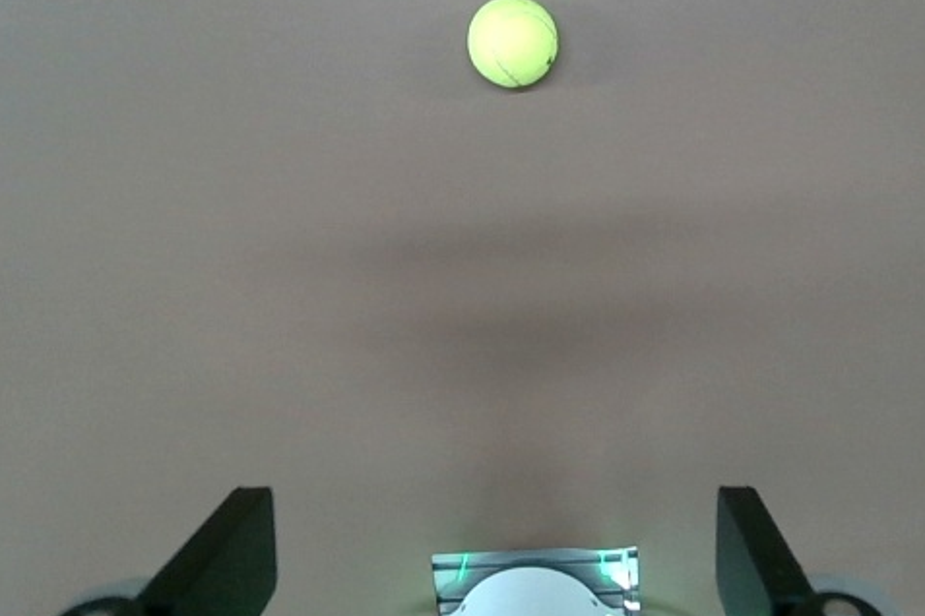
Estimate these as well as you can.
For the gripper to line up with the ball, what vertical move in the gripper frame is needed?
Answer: 15.3 cm up.
